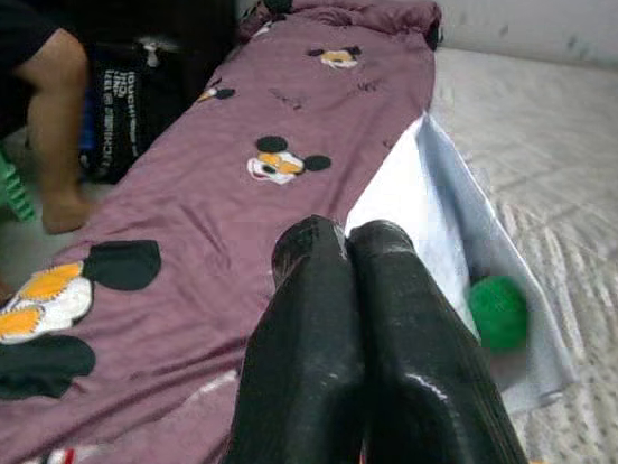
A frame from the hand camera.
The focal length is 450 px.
From where this photo was taken, how far away is the thin white sheet located at (446, 256)? Answer: About 12.9 cm.
Estimate how far from the lens the surface at (533, 419) is. Answer: About 45.5 cm.
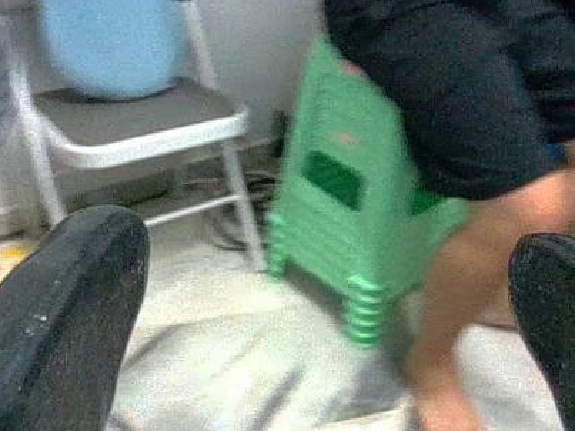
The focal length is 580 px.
From where this photo was taken, how far away is the surface at (260, 323)? Answer: About 118.1 cm.
Estimate how far from the lens the surface at (280, 224) is. Answer: About 121.9 cm.
